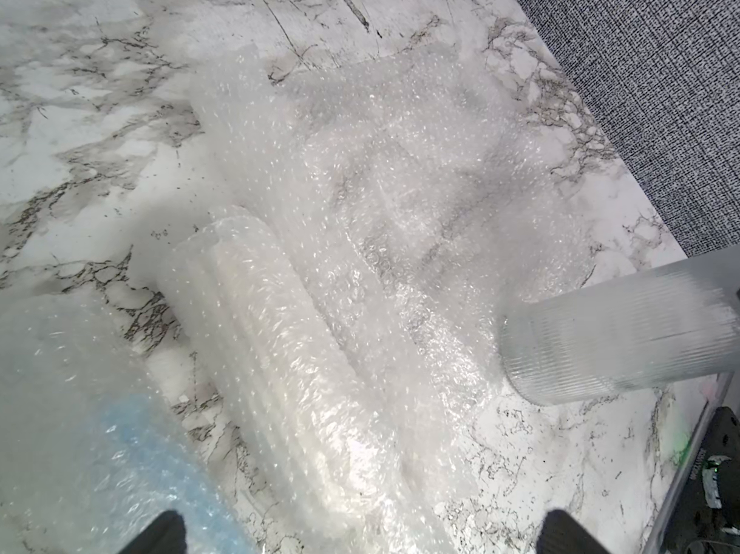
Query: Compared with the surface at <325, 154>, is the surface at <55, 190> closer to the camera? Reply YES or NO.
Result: YES
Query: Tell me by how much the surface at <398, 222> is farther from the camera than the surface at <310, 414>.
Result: roughly 15.6 cm
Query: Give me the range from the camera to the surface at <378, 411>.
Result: roughly 22.0 cm
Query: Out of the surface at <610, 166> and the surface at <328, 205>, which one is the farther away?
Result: the surface at <610, 166>
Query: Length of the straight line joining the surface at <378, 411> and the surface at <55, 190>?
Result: roughly 23.1 cm
